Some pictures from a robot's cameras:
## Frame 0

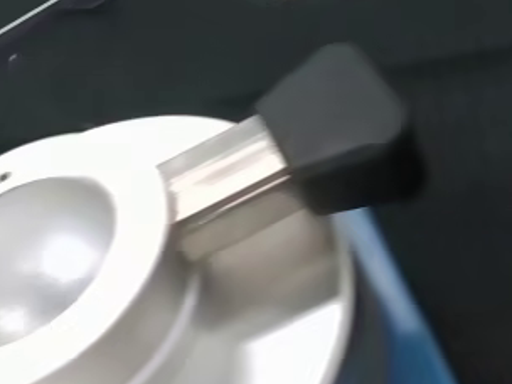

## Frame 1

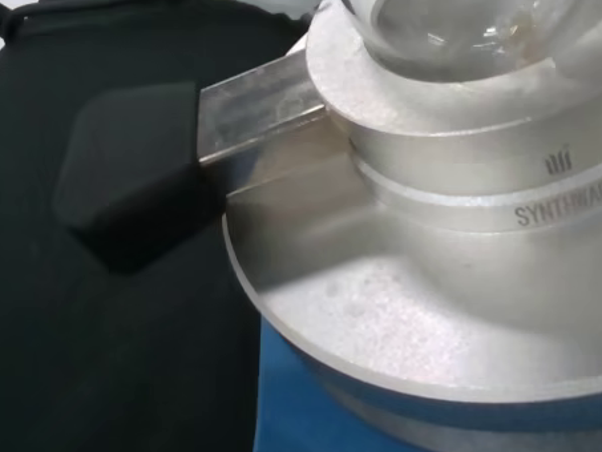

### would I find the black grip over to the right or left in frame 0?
right

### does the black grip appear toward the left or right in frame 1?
left

